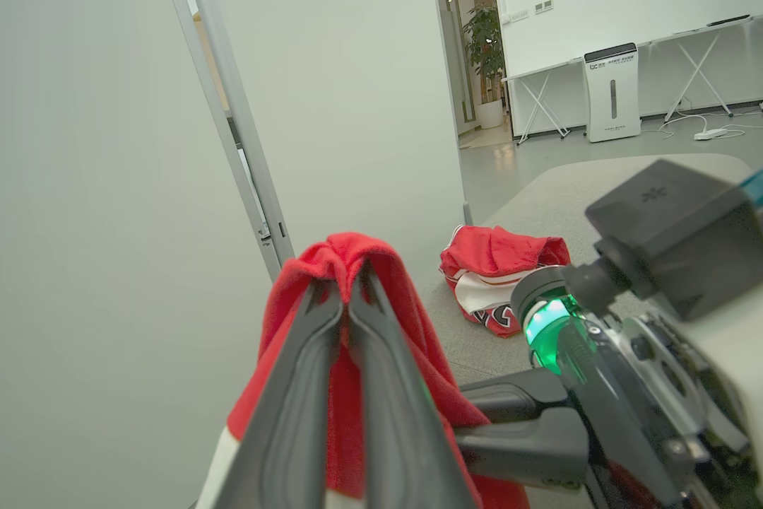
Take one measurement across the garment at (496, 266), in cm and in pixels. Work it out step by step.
Actual size: about 13.2 cm
Edges: (462, 313), (520, 235)
Size in pixels = sqrt((520 - 462)^2 + (313 - 235)^2) = 97 px
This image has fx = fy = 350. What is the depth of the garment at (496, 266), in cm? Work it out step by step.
Distance = focal length * actual size / size in pixels = 350 * 13.2 / 97 = 47.6 cm
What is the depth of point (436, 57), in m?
1.230
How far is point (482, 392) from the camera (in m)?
0.145
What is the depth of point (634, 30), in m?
2.745
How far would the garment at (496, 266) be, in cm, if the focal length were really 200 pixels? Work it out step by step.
Distance = focal length * actual size / size in pixels = 200 * 13.2 / 97 = 27.2 cm
